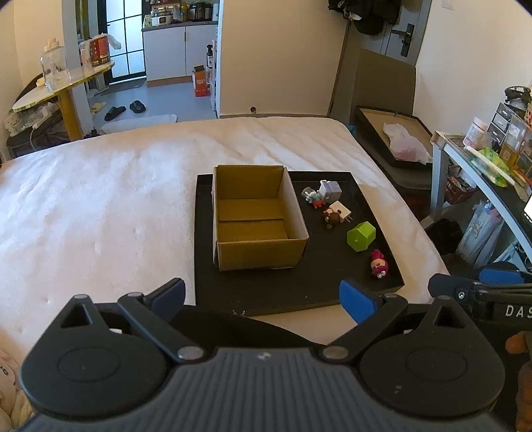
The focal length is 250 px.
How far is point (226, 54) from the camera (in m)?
1.454
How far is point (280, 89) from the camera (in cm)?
175.9
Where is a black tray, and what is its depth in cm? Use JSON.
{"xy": [309, 285], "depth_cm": 46.6}
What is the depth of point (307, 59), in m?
1.591
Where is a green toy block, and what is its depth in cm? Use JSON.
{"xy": [361, 236], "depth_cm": 50.6}
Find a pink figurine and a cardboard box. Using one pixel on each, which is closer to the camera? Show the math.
Pink figurine: at (379, 266), depth ≈ 47.5 cm
Cardboard box: at (259, 228), depth ≈ 53.0 cm
Compare the depths: 47.5 < 53.0
Closer: pink figurine
